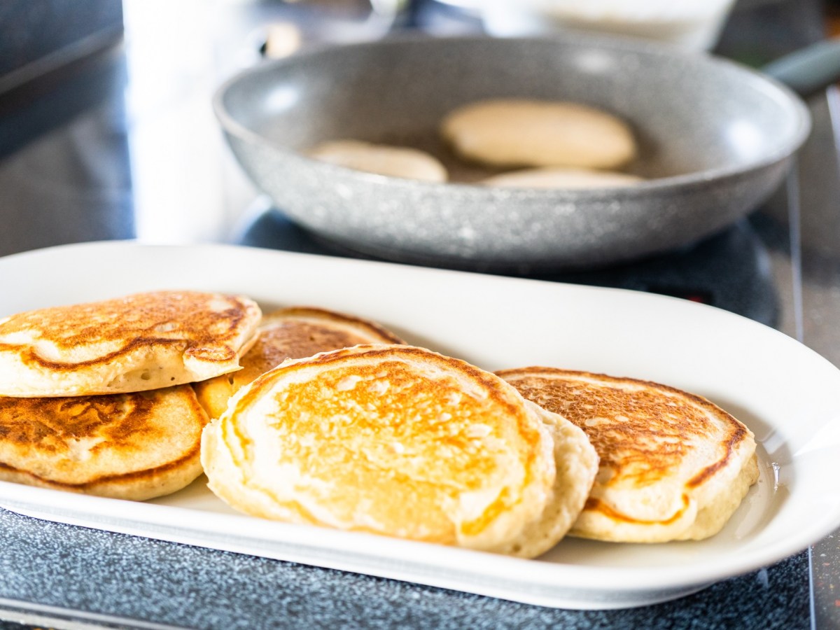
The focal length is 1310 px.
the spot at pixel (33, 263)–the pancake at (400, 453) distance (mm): 189
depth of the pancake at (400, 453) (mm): 391
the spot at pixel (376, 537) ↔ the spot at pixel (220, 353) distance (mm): 96
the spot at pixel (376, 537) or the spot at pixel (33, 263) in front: spot at pixel (376, 537)
